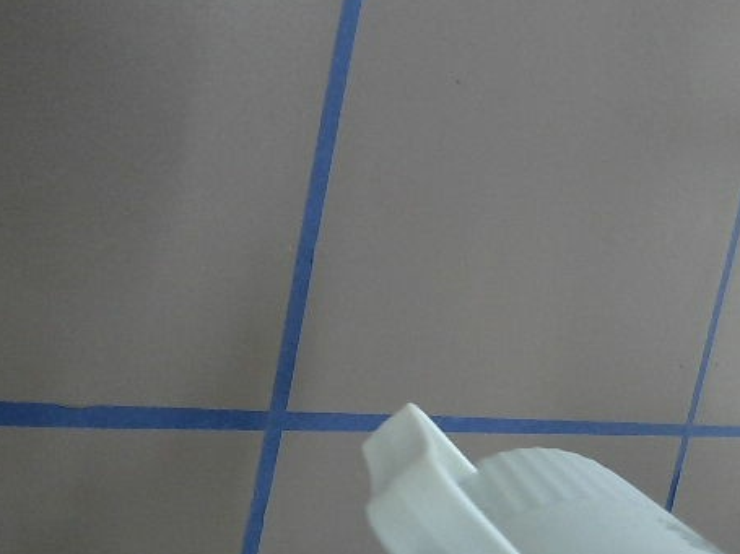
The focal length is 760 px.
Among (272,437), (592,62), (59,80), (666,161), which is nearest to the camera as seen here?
(59,80)

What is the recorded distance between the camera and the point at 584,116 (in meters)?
0.466

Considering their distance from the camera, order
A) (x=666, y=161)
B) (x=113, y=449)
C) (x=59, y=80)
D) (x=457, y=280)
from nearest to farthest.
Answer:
(x=59, y=80) < (x=113, y=449) < (x=457, y=280) < (x=666, y=161)

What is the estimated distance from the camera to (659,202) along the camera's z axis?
52.8 centimetres

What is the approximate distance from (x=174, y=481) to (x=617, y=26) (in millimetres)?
369

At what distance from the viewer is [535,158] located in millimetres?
445

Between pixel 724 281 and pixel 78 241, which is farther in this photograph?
pixel 724 281

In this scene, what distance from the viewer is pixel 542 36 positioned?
434 millimetres

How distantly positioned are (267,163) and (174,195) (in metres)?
0.045

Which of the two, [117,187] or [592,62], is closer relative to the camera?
[117,187]

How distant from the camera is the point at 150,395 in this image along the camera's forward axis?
0.321 m

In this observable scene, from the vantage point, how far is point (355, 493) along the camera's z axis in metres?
0.397

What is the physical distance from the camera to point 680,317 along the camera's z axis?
569 mm

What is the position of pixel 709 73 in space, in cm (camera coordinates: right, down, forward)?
(24.1, -14.4, 54.3)

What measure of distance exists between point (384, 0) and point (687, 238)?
314 mm

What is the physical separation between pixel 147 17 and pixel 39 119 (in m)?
0.058

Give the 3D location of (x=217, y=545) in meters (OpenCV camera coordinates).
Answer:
(-0.072, 0.126, 0.350)

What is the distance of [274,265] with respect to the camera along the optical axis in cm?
34.9

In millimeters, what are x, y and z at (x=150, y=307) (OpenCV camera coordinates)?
(-91, 13, 316)

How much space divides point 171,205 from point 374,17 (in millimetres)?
134

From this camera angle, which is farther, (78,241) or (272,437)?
(272,437)

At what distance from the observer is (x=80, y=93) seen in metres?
0.288

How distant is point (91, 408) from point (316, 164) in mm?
146
